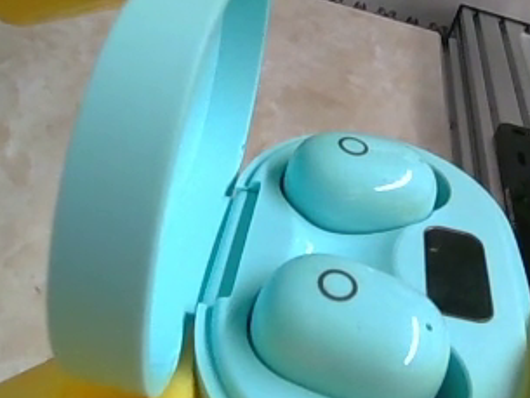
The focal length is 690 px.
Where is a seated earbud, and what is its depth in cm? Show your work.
Position in the image: (339, 327)
Endpoints: (264, 287), (441, 383)
Size in the image = √((441 − 264)² + (383 − 287)²) = 201 px
Real size ≈ 2.0 cm
Distance = focal length × real size ÷ size in the image = 690 × 2.0 ÷ 201 = 6.9 cm
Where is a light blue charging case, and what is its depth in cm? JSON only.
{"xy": [160, 89], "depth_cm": 5.5}
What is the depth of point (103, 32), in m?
0.516
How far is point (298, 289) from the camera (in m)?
0.069
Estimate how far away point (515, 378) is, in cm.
7.3
